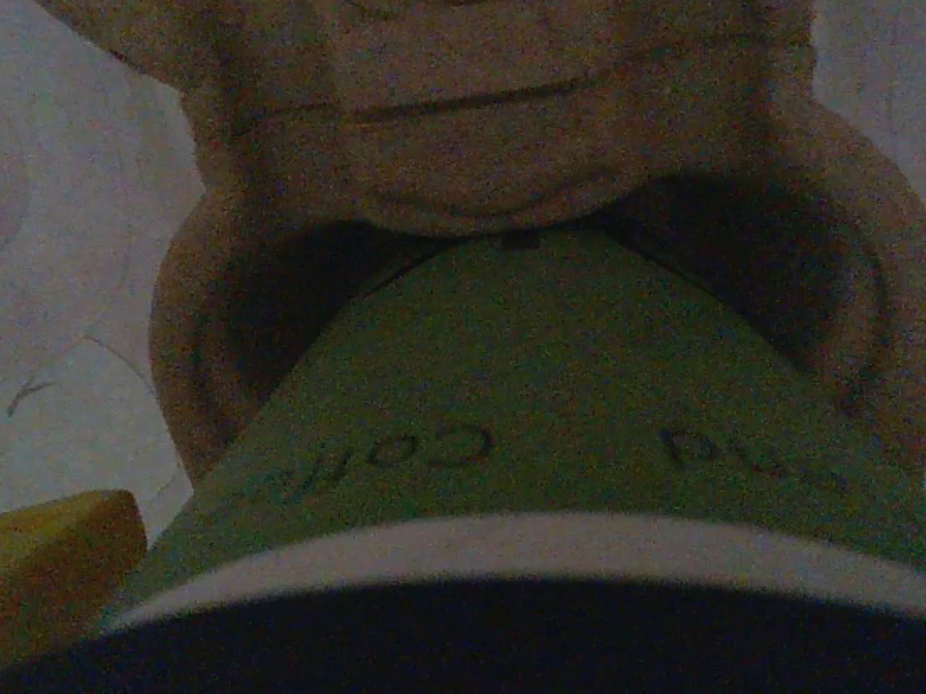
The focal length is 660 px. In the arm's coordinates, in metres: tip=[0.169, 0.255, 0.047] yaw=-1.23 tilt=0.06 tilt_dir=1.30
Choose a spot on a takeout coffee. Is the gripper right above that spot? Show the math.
Takeout coffee: at (546, 393)
Spot straight below the gripper: (478, 375)
Gap right in the image ≈ 0.007 m
Gap up in the image ≈ 0.038 m, ignoring height (the point only appears below the landing spot because of the viewpoint)
Image right, in the arm's axes = (cos(yaw), sin(yaw)) = (cos(-1.23), sin(-1.23)) = (0.334, -0.942)
Image up, in the arm's axes = (-sin(yaw), cos(yaw)) = (0.942, 0.334)
Move = gap right · image right + gap up · image up = 0.007 · (0.334, -0.942) + 0.038 · (0.942, 0.334) = (0.038, 0.006) m
New position = tip + move = (0.169, 0.255) + (0.038, 0.006) = (0.207, 0.261) m
Distance to move = √(0.038² + 0.006²) = 0.038 m
Lined up (within 0.02 m)? 0.038 ≥ 0.02, so no
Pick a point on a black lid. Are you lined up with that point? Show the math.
Black lid: at (480, 652)
Spot straight below the gripper: (478, 375)
Gap right in the image ≈ 0.002 m
Gap up in the image ≈ 0.031 m, ignoring height (the point only appears below the landing spot because of the viewpoint)
Image right, in the arm's axes = (cos(yaw), sin(yaw)) = (cos(-1.23), sin(-1.23)) = (0.334, -0.942)
Image up, in the arm's axes = (-sin(yaw), cos(yaw)) = (0.942, 0.334)
Move = gap right · image right + gap up · image up = 0.002 · (0.334, -0.942) + 0.031 · (0.942, 0.334) = (0.030, 0.008) m
New position = tip + move = (0.169, 0.255) + (0.030, 0.008) = (0.199, 0.263) m
Distance to move = √(0.030² + 0.008²) = 0.031 m
Lined up (within 0.02 m)? 0.031 ≥ 0.02, so no
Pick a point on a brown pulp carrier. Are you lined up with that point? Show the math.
Brown pulp carrier: at (480, 71)
Spot straight below the gripper: (478, 375)
Gap right in the image ≈ 0.000 m
Gap up in the image ≈ 0.060 m
Image right, in the arm's axes = (cos(yaw), sin(yaw)) = (cos(-1.23), sin(-1.23)) = (0.334, -0.942)
Image up, in the arm's axes = (-sin(yaw), cos(yaw)) = (0.942, 0.334)
Move = gap right · image right + gap up · image up = 0.000 · (0.334, -0.942) + 0.060 · (0.942, 0.334) = (0.057, 0.020) m
New position = tip + move = (0.169, 0.255) + (0.057, 0.020) = (0.226, 0.275) m
Distance to move = √(0.057² + 0.020²) = 0.060 m
Lined up (within 0.02 m)? 0.060 ≥ 0.02, so no
